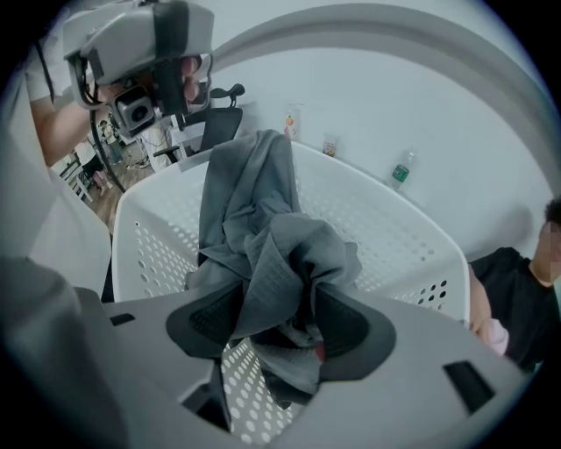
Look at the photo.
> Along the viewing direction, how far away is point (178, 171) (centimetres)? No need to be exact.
Depth: 16 cm.
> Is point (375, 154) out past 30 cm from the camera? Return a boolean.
True
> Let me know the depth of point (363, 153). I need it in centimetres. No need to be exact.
58 cm or so.
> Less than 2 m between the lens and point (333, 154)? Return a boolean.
True
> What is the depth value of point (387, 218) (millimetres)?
About 139 mm from the camera.
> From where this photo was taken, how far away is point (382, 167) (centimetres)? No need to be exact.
Around 54 cm.
